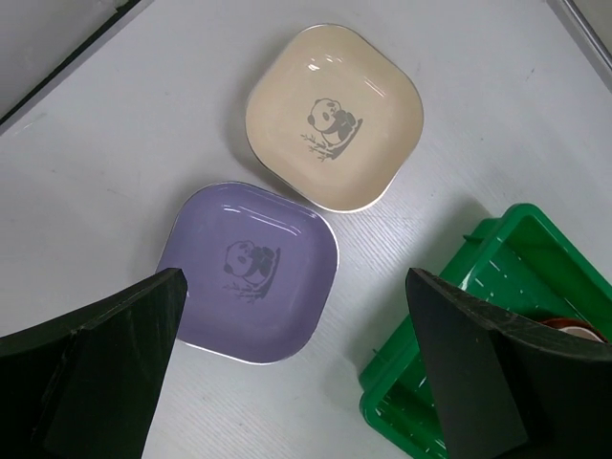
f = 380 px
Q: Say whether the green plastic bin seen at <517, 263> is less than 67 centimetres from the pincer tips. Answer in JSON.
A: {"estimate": true}
